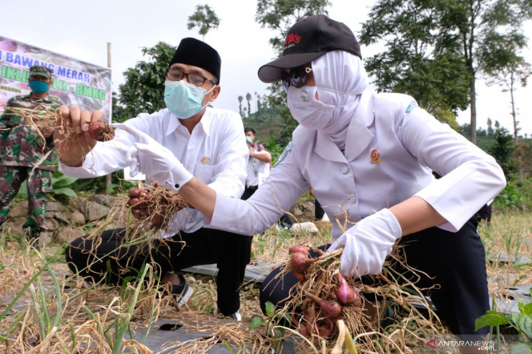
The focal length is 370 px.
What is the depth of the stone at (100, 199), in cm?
509.0
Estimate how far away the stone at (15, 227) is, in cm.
430.1
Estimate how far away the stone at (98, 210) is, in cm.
494.5
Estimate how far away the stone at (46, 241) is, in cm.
410.5
